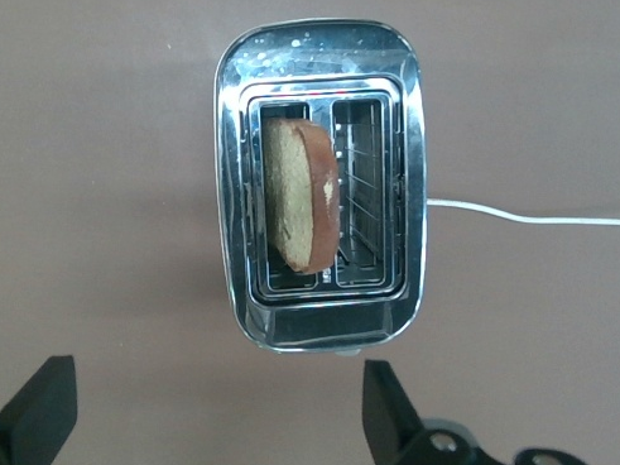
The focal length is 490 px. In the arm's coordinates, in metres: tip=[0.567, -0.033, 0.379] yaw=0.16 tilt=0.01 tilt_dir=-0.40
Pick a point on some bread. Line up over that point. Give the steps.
Bread: at (301, 192)
Where the gripper would land: (236, 239)
Offset right in the image ≈ 0.045 m
Offset up in the image ≈ 0.038 m
Image right, in the arm's axes = (cos(yaw), sin(yaw)) = (cos(0.16), sin(0.16)) = (0.987, 0.159)
Image up, in the arm's axes = (-sin(yaw), cos(yaw)) = (-0.159, 0.987)
Move = offset right × image right + offset up × image up = 0.045 × (0.987, 0.159) + 0.038 × (-0.159, 0.987) = (0.038, 0.045) m
Goal = tip + move = (0.567, -0.033) + (0.038, 0.045) = (0.605, 0.012) m
Distance to move = √(0.038² + 0.045²) = 0.059 m
Lined up to begin with (within 0.02 m)? 0.059 ≥ 0.02, so no
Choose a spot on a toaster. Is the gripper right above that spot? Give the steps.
Toaster: at (318, 41)
Where the gripper would land: (236, 239)
Offset right in the image ≈ 0.061 m
Offset up in the image ≈ 0.142 m
Image right, in the arm's axes = (cos(yaw), sin(yaw)) = (cos(0.16), sin(0.16)) = (0.987, 0.159)
Image up, in the arm's axes = (-sin(yaw), cos(yaw)) = (-0.159, 0.987)
Move = offset right × image right + offset up × image up = 0.061 × (0.987, 0.159) + 0.142 × (-0.159, 0.987) = (0.038, 0.150) m
Goal = tip + move = (0.567, -0.033) + (0.038, 0.150) = (0.605, 0.117) m
Distance to move = √(0.038² + 0.150²) = 0.155 m
Lined up (within 0.02 m)? 0.155 ≥ 0.02, so no
